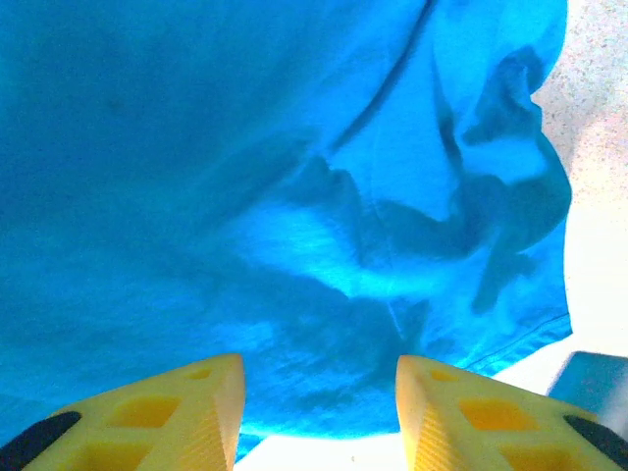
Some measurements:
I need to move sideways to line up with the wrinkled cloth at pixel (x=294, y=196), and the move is 0.013 metres left.
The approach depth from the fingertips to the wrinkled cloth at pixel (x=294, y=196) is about 0.119 metres.
